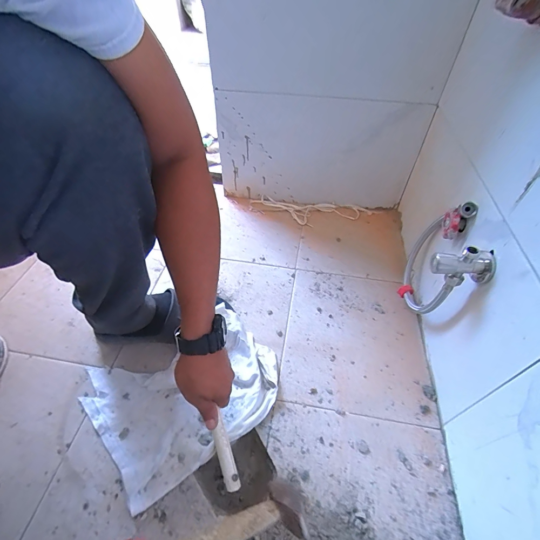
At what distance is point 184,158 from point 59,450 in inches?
18.88

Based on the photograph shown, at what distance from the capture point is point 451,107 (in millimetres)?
759

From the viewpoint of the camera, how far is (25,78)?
199 mm

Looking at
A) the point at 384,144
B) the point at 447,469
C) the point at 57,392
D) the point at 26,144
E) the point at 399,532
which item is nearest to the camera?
the point at 26,144

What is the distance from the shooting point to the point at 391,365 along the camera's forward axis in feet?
1.881

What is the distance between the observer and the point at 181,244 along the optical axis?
388mm

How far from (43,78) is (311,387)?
20.64 inches

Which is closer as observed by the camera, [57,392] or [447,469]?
[447,469]

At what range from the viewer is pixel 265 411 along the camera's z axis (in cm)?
51.1

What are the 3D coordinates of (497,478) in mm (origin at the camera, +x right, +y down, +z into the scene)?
(270, 247, 368)

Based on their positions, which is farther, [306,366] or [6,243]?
[306,366]

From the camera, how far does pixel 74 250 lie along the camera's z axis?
31.5cm

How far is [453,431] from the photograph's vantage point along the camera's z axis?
47.0 cm

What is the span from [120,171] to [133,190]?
0.032 meters

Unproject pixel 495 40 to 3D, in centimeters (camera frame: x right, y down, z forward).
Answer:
(33.6, -34.2, 46.2)

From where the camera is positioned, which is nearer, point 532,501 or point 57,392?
point 532,501

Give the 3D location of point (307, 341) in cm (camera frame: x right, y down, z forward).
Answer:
(7.3, 13.8, 60.5)

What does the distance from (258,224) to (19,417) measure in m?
0.624

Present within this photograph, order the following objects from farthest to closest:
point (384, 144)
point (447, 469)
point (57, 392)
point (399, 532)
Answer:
point (384, 144)
point (57, 392)
point (447, 469)
point (399, 532)

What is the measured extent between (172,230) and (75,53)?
194 millimetres

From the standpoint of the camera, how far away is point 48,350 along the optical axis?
23.10 inches

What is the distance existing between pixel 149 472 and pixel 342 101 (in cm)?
78.7

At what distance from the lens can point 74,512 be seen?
0.428m
